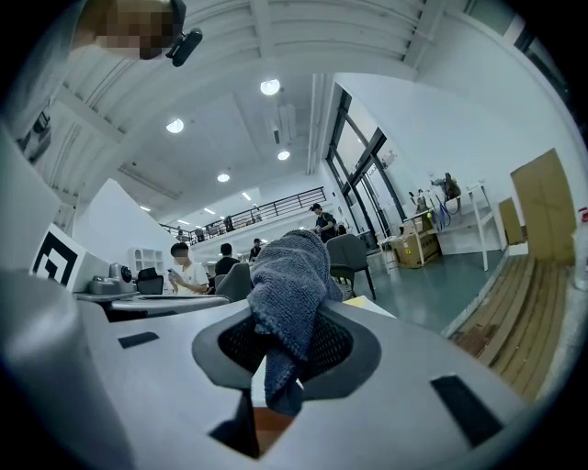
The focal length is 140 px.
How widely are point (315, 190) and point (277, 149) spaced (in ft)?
8.370

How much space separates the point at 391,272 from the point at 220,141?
242.50 inches

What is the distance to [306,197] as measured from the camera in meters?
6.382

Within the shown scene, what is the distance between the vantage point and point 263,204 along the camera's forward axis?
6.454 meters

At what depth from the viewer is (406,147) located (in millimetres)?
1725

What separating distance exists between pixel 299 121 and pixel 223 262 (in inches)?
207.96

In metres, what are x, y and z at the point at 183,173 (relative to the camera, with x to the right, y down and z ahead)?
(-4.517, -2.357, 4.698)

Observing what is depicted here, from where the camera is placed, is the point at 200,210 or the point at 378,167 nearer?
the point at 378,167

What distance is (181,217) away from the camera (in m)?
6.594

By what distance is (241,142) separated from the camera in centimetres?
454.3

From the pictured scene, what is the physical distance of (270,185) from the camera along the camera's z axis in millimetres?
6559

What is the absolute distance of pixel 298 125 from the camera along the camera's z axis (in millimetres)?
4501

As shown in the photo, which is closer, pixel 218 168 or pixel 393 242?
pixel 393 242

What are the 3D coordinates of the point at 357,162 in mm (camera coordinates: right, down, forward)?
(2008, -2034, 3709)

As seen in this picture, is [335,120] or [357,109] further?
[335,120]

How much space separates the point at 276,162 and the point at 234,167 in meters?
1.885

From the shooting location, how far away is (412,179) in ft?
6.085

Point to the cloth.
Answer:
(289, 280)
